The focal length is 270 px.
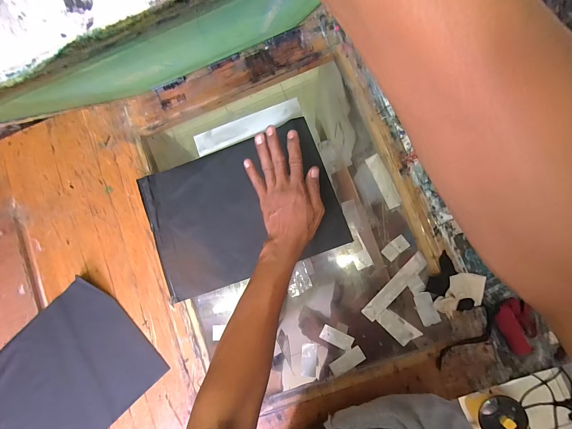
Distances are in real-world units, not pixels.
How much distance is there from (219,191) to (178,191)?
80 millimetres

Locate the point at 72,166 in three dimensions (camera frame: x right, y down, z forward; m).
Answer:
(-0.433, -0.097, 0.545)

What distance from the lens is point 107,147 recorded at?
1.786 feet

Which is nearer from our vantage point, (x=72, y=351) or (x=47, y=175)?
(x=72, y=351)

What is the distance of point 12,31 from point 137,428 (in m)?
0.601

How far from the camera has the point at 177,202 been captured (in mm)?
519

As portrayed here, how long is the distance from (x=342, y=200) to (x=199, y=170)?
27.6cm

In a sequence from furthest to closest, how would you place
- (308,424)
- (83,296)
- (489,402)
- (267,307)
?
(489,402) → (83,296) → (308,424) → (267,307)

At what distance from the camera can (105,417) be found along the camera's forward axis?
0.473m

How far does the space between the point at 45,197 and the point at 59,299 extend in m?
0.207

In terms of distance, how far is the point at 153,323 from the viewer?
49.7cm

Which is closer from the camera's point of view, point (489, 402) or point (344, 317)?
point (344, 317)

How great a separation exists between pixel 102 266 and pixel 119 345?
0.503 ft

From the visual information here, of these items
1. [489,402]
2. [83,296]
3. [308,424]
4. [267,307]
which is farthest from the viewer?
[489,402]

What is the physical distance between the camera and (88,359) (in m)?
0.493

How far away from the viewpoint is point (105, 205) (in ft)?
1.743

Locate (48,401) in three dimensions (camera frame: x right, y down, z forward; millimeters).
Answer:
(-426, 334, 469)

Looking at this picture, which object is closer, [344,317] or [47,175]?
[344,317]

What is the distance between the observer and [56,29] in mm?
120

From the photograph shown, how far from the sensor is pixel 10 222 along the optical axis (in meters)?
0.534

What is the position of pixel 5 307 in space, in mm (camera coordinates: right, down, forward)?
(-545, 181, 510)

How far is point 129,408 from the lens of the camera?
0.475 metres

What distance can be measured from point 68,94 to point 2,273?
0.519m
